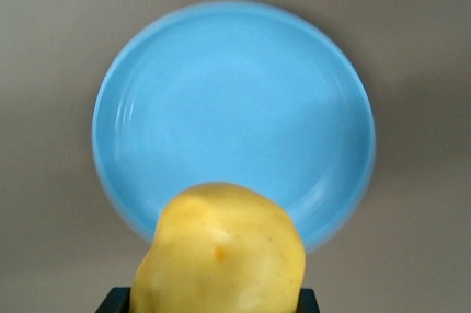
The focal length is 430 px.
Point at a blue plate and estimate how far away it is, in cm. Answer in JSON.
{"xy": [231, 92], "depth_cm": 30.3}
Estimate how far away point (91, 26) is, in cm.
29.6
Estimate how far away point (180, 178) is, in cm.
33.0
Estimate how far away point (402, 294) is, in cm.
37.2
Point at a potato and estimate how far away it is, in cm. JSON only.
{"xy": [219, 278], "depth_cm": 12.9}
